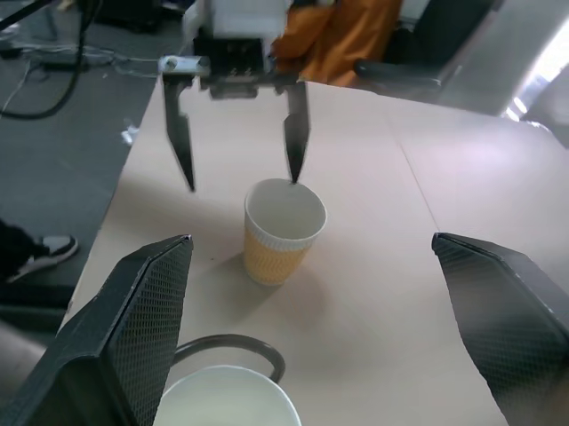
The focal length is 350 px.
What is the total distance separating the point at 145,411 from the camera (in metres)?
0.068

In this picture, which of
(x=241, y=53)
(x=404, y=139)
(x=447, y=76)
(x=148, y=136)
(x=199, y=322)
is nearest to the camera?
(x=241, y=53)

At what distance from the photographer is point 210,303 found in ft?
1.026

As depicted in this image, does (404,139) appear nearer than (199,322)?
No

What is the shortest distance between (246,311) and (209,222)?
4.27 inches

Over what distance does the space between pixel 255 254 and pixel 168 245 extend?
8.74 inches

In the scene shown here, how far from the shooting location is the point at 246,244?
310 millimetres

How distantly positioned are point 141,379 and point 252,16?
195 millimetres

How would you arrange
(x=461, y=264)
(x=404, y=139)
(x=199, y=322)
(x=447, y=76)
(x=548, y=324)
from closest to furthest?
(x=548, y=324) < (x=461, y=264) < (x=199, y=322) < (x=404, y=139) < (x=447, y=76)

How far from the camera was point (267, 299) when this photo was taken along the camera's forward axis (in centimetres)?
32.8

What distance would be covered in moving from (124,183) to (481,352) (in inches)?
14.97

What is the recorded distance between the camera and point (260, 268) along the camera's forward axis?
1.047ft

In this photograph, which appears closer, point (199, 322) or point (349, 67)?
point (199, 322)

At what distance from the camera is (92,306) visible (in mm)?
65

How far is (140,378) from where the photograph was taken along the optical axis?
0.067m

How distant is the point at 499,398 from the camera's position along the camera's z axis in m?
0.073

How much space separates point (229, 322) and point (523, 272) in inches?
10.39

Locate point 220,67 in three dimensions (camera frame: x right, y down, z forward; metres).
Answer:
(-0.039, -0.094, 0.223)

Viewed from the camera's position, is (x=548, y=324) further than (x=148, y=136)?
No

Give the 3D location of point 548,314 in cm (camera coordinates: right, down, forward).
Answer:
(4.7, 1.8, 6.1)

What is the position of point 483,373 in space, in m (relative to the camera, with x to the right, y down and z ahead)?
(0.045, 0.036, 0.078)

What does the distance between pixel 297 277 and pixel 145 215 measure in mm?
169

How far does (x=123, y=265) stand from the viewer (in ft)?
0.247
